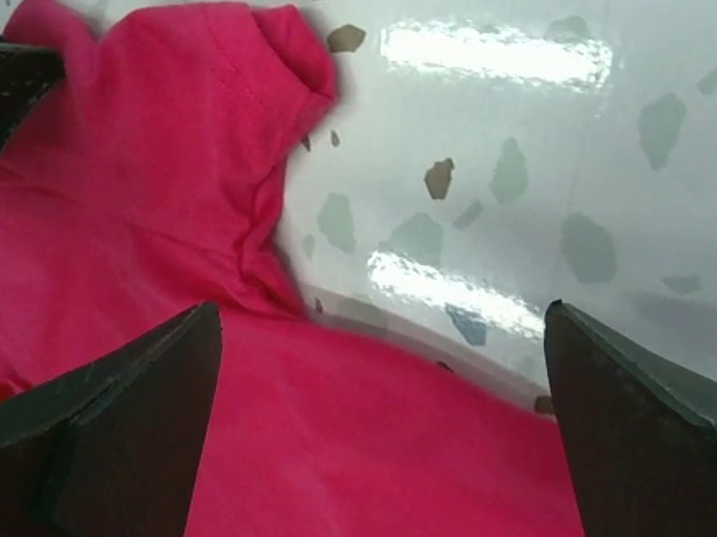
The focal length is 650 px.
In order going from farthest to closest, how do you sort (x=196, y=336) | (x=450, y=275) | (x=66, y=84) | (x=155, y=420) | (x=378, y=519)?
(x=66, y=84) → (x=378, y=519) → (x=450, y=275) → (x=196, y=336) → (x=155, y=420)

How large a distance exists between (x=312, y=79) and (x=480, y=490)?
0.13 meters

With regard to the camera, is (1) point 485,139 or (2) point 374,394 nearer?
(1) point 485,139

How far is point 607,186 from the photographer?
0.519 ft

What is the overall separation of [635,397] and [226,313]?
15.3cm

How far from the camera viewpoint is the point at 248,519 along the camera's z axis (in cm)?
26.1

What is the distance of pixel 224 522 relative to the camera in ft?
0.89

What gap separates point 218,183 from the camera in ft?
0.70

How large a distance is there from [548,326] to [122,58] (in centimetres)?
17.0

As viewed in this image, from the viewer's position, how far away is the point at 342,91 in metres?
0.20

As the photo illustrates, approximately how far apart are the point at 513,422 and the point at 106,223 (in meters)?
0.18

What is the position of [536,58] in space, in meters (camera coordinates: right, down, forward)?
(0.046, -0.054, 0.162)

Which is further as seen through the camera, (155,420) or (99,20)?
(99,20)

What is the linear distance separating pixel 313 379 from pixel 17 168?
0.549 feet

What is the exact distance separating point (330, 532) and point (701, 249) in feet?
0.52

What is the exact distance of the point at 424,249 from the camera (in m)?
0.19

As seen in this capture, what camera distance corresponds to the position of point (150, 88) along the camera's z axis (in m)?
0.22

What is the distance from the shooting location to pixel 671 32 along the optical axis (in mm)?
143

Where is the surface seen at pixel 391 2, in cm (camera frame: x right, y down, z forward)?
(0.9, -7.6, 18.2)

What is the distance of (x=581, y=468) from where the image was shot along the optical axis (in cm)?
12.3

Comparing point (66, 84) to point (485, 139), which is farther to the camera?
point (66, 84)

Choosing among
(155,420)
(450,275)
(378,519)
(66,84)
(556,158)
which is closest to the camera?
(155,420)

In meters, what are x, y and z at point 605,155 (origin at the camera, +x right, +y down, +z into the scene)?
(0.061, -0.028, 0.157)
